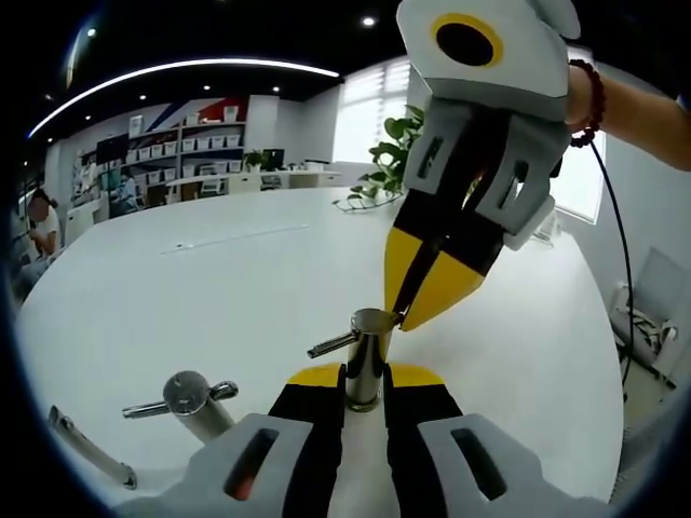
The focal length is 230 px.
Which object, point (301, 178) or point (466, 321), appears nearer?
point (466, 321)

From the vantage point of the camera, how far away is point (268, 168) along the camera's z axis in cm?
307.2

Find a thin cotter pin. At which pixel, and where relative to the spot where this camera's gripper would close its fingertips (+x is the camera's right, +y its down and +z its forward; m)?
(330, 344), offset (-0.016, -0.024, -0.024)

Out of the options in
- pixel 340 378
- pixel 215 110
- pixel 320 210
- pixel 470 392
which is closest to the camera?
pixel 340 378

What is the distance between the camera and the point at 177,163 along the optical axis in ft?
10.614

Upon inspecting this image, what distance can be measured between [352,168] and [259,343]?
3.782m

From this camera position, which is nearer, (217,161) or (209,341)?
(209,341)

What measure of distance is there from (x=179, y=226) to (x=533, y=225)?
0.602 metres

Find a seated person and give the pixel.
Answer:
[43, 233]

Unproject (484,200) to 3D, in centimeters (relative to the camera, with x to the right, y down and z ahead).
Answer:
(5.2, -2.6, 8.4)

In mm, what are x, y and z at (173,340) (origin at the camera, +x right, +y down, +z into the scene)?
(-156, 65, 135)

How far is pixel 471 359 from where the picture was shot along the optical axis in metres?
0.160

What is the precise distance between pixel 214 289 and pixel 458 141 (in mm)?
255

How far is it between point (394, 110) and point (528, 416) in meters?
3.506

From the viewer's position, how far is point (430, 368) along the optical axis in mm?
152

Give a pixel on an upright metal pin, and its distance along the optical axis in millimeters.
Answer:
(364, 363), 104 millimeters

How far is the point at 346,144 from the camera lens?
12.124 feet

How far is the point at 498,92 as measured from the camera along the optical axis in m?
0.063

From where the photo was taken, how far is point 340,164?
3.784m

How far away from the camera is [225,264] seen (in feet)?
0.875
